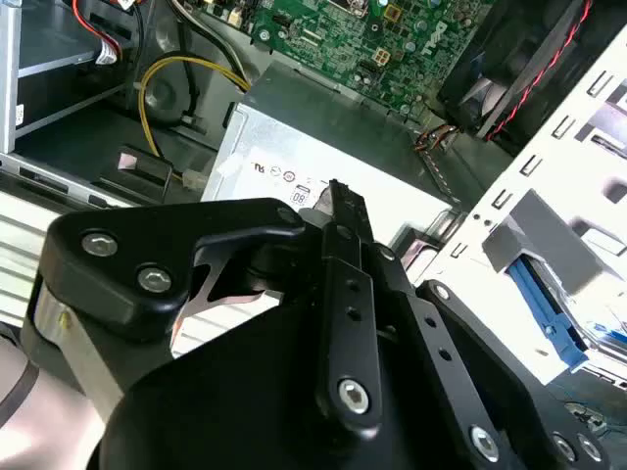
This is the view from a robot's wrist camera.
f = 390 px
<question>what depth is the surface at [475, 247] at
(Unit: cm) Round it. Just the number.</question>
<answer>22</answer>
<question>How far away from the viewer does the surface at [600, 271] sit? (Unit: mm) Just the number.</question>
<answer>261</answer>
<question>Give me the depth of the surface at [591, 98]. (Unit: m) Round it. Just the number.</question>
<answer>0.17</answer>
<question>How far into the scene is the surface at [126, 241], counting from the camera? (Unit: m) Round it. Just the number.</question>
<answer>0.08</answer>
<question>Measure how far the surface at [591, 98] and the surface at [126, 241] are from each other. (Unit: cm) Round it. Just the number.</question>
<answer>20</answer>
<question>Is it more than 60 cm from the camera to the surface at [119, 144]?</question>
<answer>No.</answer>
